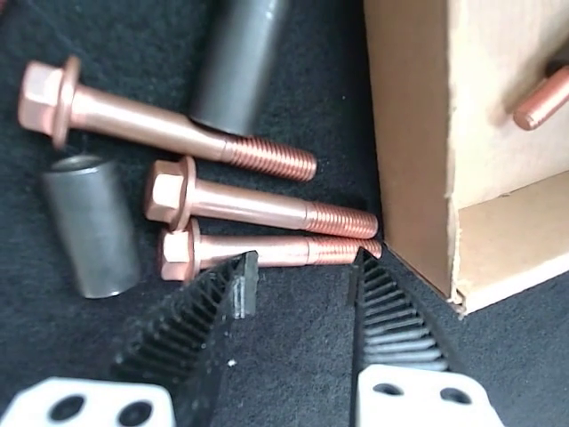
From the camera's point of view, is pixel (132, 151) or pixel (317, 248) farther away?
Pixel (317, 248).
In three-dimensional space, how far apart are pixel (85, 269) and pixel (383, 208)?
Approximately 11.8 centimetres.
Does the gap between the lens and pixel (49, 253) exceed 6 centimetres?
Yep.
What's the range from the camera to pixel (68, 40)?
Approximately 11.6 centimetres.
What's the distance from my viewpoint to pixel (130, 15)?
Approximately 11.7 centimetres.
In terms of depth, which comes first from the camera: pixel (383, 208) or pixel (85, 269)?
Pixel (85, 269).
